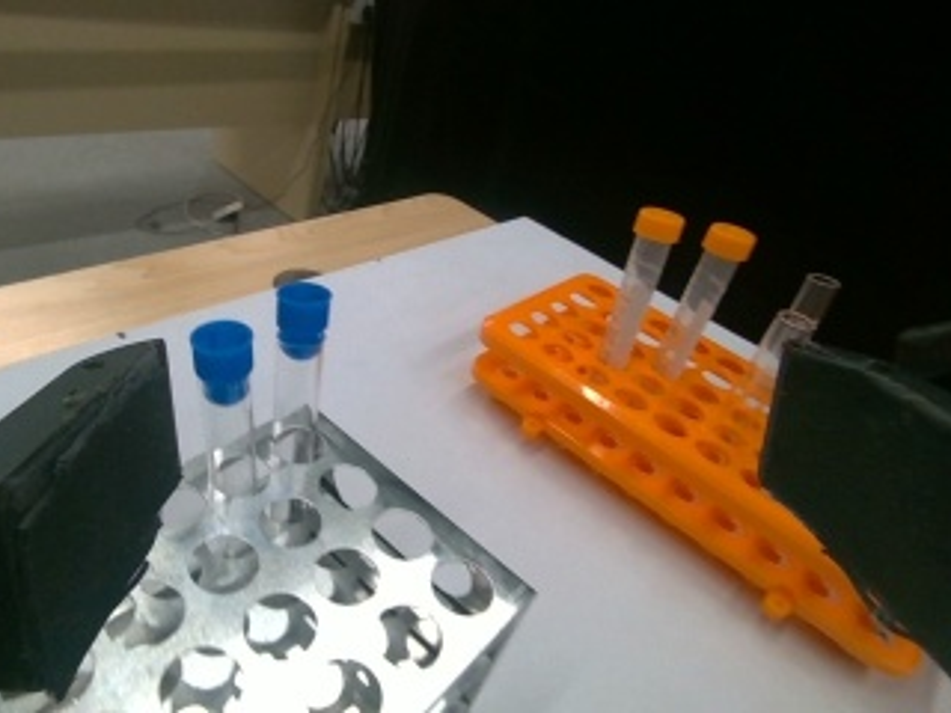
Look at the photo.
Relative to the orange-capped tube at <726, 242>, the blue cap at <218, 337> in camera depth is closer.
To place the blue cap at <218, 337> at the orange rack at <667, 438>, the robot would have to move it horizontally to the right in the image.
To reach the orange-capped tube, the blue cap at <218, 337> would have to move horizontally in the image, toward the right.
Toward the orange-capped tube, the orange rack at <667, 438> must move in the image in this vertical direction: up.
versus the blue cap at <218, 337>, the orange rack at <667, 438> in camera depth: farther
